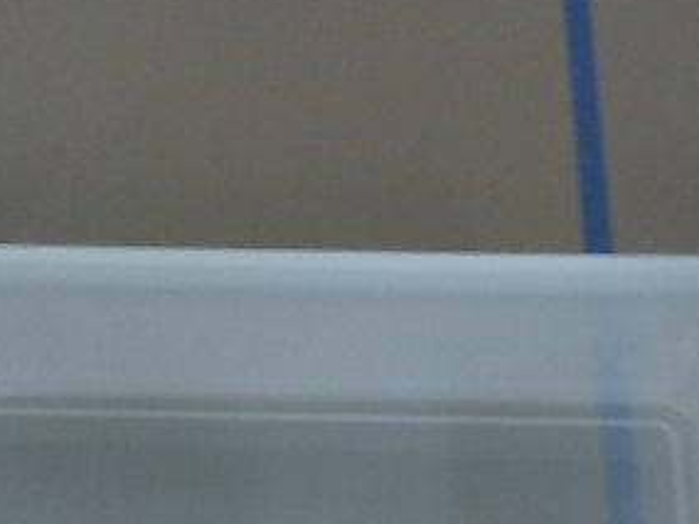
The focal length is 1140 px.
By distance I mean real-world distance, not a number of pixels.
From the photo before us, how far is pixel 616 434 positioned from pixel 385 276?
0.405ft

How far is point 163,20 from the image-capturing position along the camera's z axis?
0.434 m

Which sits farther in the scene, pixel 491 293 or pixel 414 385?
pixel 414 385

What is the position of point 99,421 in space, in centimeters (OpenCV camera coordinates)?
(-8.2, 5.3, 37.4)

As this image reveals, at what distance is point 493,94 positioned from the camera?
0.420 m

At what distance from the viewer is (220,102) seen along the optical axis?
42.0cm

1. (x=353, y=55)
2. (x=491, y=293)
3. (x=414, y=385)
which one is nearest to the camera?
(x=491, y=293)

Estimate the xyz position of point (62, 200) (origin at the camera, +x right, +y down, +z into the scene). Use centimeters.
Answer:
(-10.1, -2.2, 40.6)

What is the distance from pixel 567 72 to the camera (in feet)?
1.390

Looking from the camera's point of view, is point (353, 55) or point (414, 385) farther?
point (353, 55)

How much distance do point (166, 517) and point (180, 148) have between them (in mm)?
133

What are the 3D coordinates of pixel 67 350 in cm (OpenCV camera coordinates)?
(-8.4, 2.7, 34.2)

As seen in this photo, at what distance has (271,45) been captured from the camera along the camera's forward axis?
1.409 feet

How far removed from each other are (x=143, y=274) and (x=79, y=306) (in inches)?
1.13

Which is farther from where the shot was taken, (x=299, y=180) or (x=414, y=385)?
(x=299, y=180)

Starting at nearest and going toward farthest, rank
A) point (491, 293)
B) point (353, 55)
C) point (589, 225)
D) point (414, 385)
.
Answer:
point (491, 293)
point (414, 385)
point (589, 225)
point (353, 55)

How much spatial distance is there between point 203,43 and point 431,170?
0.099 metres

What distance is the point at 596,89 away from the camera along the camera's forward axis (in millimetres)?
421

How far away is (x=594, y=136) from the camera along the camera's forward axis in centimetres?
41.3

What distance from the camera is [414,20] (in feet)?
1.420

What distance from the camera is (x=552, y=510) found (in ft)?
1.184

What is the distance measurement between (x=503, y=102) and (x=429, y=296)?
141 mm

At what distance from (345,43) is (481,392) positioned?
0.474ft
